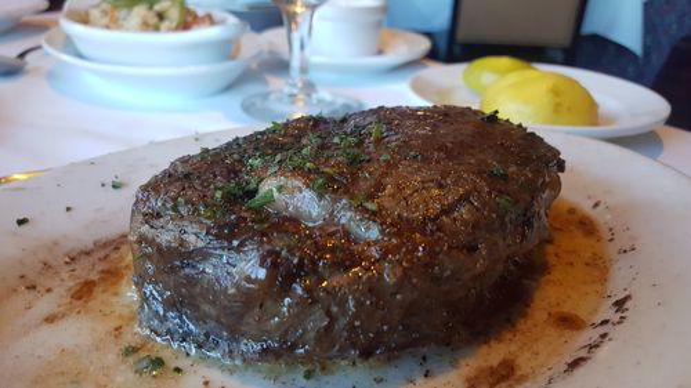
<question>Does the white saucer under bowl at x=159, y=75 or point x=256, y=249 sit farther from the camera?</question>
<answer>the white saucer under bowl at x=159, y=75</answer>
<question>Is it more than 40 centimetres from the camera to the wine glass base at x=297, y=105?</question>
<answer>yes</answer>
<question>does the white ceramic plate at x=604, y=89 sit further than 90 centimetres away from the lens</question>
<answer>no</answer>
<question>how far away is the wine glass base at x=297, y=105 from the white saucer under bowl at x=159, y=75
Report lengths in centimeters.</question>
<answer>9.4 centimetres</answer>
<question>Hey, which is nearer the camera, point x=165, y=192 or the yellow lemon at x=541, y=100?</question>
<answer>point x=165, y=192</answer>
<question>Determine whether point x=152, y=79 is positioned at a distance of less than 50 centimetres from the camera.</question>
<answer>no</answer>
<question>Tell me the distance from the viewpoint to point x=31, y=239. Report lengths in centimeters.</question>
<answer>49.4 centimetres</answer>
